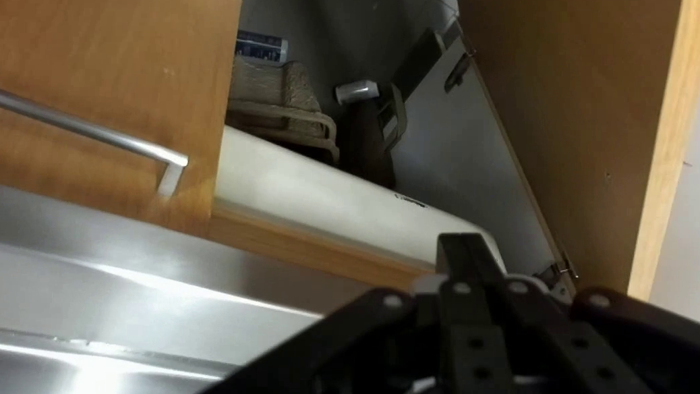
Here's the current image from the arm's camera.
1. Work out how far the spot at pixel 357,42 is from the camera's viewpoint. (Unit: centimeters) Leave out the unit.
106.9
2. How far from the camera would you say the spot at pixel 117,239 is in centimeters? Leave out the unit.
27.1
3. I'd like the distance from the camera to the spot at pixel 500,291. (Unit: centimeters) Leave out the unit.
12.4
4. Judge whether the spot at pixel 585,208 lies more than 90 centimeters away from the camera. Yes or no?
No
